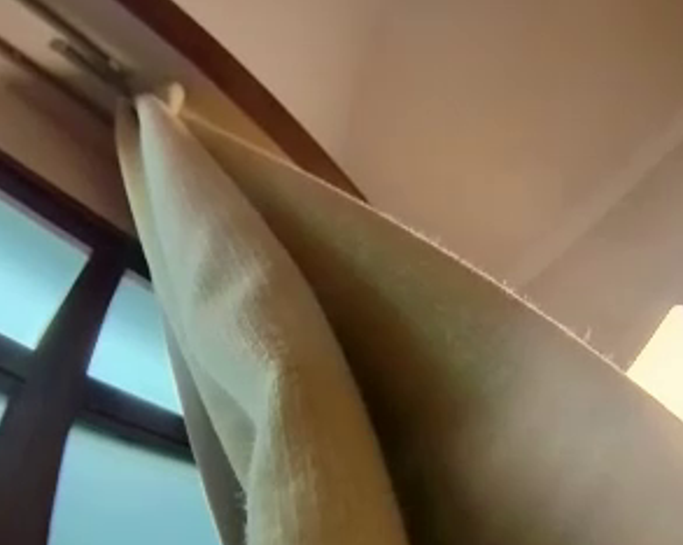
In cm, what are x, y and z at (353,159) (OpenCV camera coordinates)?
(4.2, -43.6, 139.9)

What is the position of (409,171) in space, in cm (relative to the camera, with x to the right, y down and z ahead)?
(27.2, -42.7, 149.5)

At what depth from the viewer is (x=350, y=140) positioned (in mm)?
1369

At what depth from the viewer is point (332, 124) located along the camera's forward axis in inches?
52.13

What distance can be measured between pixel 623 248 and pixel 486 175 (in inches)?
33.50

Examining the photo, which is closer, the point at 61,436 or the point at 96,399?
the point at 61,436

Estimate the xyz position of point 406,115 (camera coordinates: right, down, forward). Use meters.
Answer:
(0.244, -0.628, 1.406)

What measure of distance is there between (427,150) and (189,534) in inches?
60.53

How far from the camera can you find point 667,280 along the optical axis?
1.34 m

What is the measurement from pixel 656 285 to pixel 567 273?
46.0cm

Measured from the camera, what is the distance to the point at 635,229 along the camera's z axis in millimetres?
1626

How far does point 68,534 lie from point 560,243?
2.25 m

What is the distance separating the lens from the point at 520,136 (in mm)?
1596

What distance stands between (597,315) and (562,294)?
0.747ft

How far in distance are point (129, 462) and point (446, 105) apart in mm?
1585

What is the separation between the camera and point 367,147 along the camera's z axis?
4.602ft

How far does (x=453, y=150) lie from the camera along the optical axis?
59.98 inches

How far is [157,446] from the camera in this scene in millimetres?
274

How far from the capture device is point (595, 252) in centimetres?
168.9
